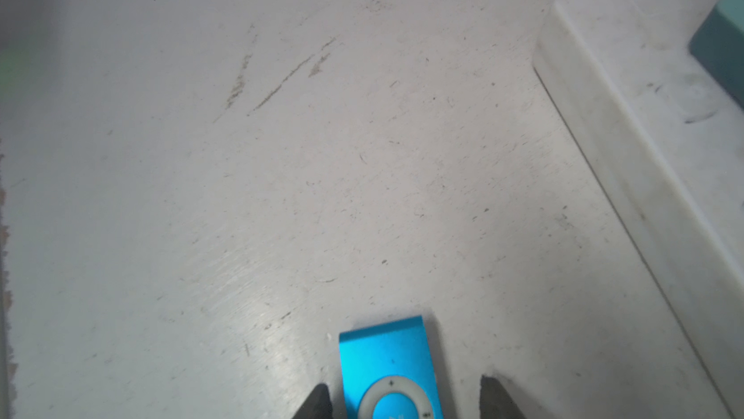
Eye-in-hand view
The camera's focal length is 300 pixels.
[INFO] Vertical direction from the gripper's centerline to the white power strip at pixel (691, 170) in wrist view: up
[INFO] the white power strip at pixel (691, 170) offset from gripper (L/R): 9.0 centimeters to the right
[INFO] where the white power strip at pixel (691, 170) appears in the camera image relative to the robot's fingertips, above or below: above
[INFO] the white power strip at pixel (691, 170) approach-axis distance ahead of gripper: 2.4 centimeters
